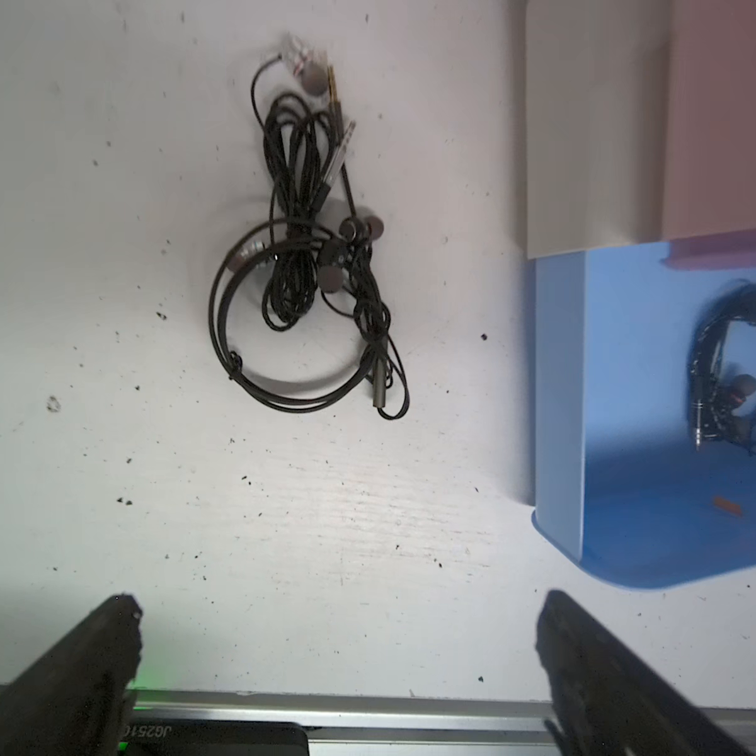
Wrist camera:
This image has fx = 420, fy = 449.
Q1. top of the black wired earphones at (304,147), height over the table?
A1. 2.2 centimeters

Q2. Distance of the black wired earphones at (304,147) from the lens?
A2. 19.7 centimeters

